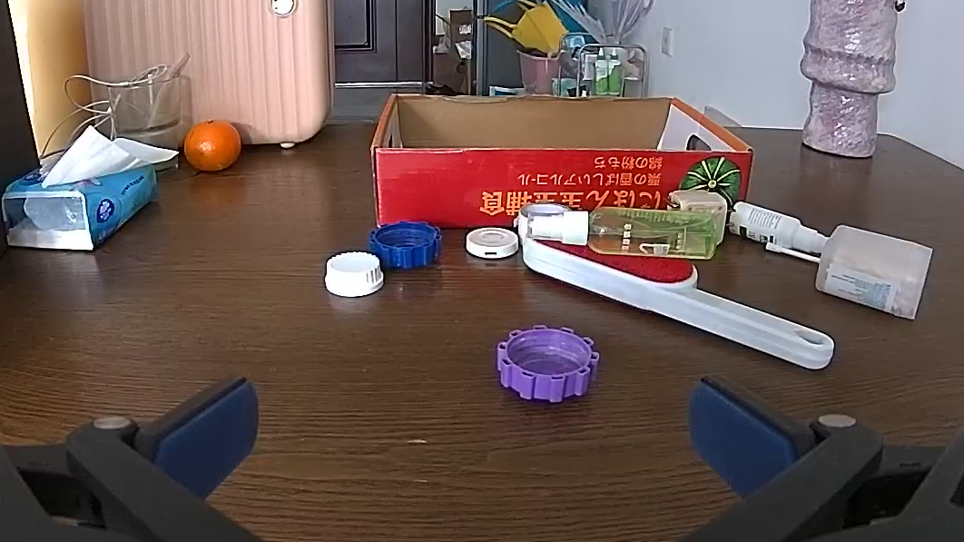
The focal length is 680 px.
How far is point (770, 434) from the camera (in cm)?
10.4
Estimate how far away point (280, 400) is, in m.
0.353
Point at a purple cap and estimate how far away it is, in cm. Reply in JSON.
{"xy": [552, 365], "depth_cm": 37.5}
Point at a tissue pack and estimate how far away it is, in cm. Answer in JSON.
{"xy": [78, 213], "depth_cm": 50.7}
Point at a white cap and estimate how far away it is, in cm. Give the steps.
Location: (355, 275)
Edge pixels: (326, 274), (382, 274)
Span in the image = 382 − 326 = 56 px
Real span ≈ 4.0 cm
Depth = focal length × real span ÷ span in the image = 680 × 4.0 ÷ 56 = 48.6 cm
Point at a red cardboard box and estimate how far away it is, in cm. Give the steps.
Location: (451, 161)
Edge pixels: (373, 161), (750, 163)
Span in the image = √((750 − 373)² + (163 − 161)²) = 377 px
Real span ≈ 32.6 cm
Depth = focal length × real span ÷ span in the image = 680 × 32.6 ÷ 377 = 58.8 cm
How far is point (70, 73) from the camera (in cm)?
74.3
